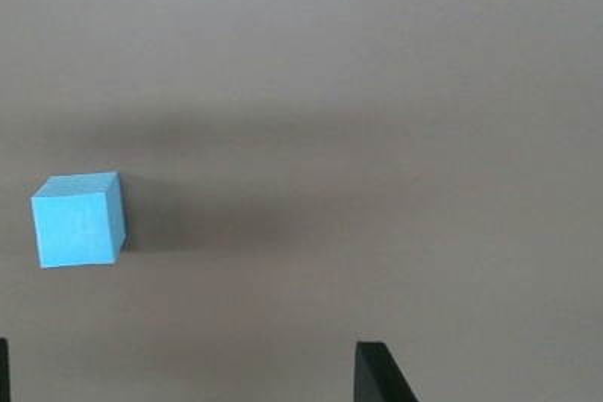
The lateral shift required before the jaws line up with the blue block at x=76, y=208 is 11.0 cm left.
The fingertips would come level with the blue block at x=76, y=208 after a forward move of 31.8 cm.
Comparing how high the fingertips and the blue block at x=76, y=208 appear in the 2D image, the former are lower.
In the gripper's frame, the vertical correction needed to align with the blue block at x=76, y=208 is 3.0 cm down.
